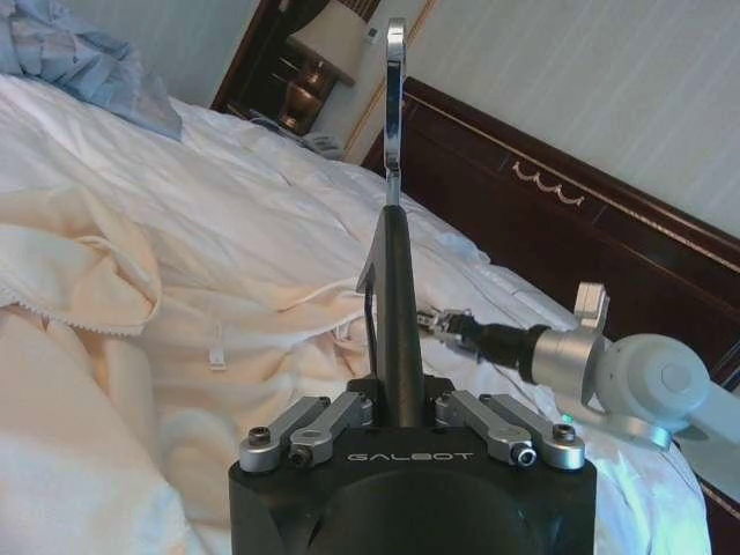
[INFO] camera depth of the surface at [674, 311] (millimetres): 1614
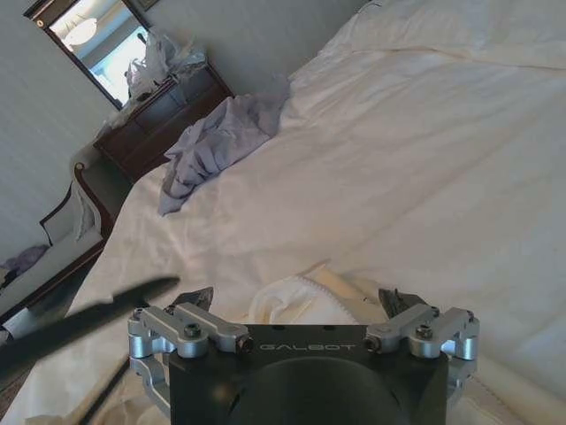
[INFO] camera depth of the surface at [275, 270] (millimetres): 486
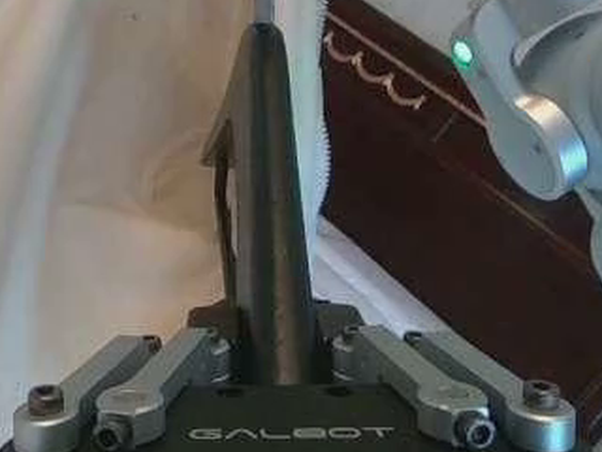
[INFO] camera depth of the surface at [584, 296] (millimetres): 1741
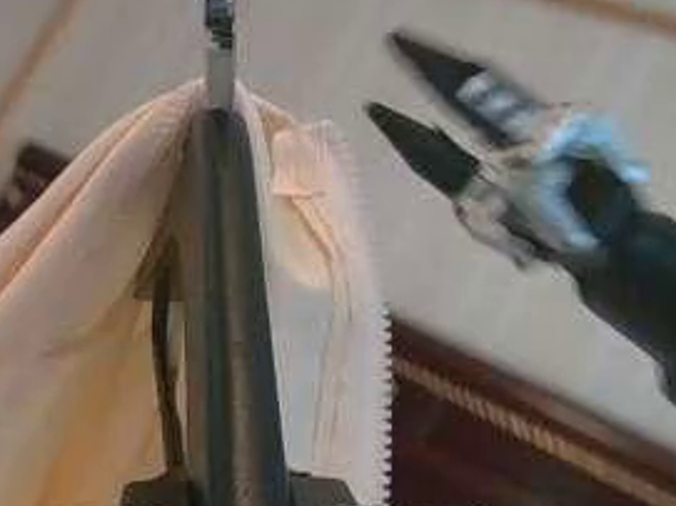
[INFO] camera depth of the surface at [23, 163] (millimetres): 2390
